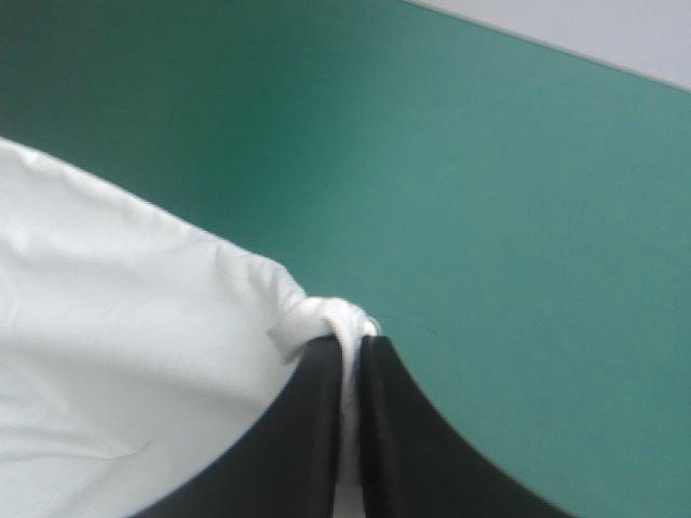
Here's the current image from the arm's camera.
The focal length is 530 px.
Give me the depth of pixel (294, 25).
46.6 centimeters

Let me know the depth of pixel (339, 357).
10.6 centimeters

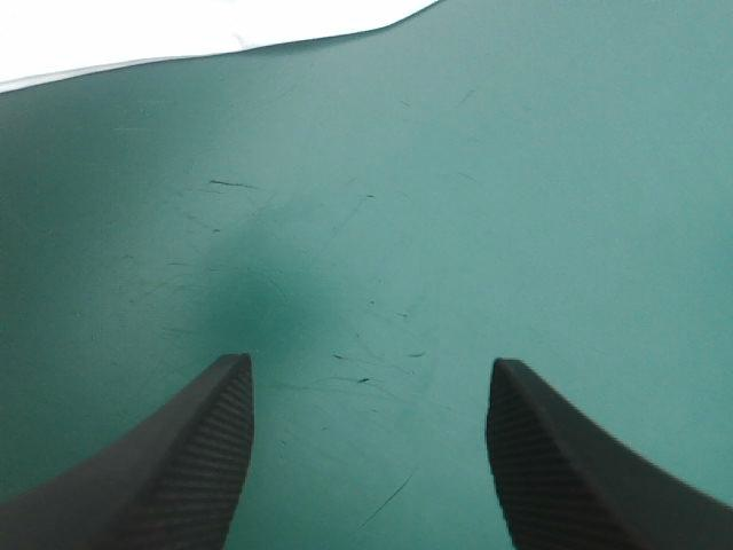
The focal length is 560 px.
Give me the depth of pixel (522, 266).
32.6 centimeters

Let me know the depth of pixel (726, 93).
35.5 centimeters

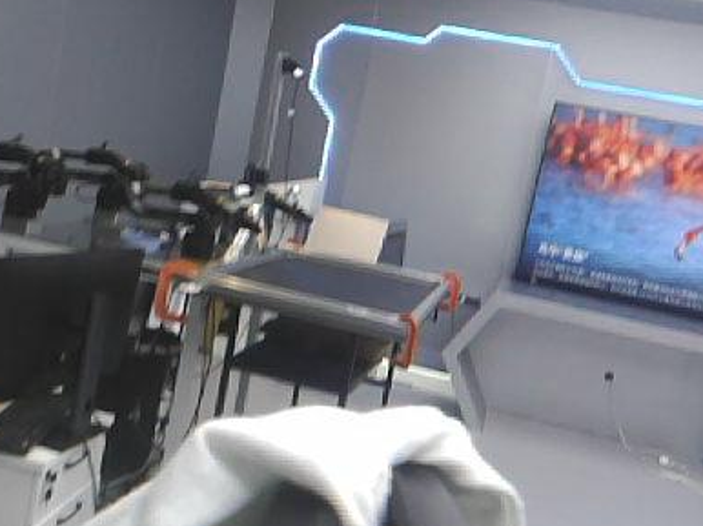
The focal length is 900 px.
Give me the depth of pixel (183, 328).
271.6 centimeters

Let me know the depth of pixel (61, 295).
217.3 centimeters

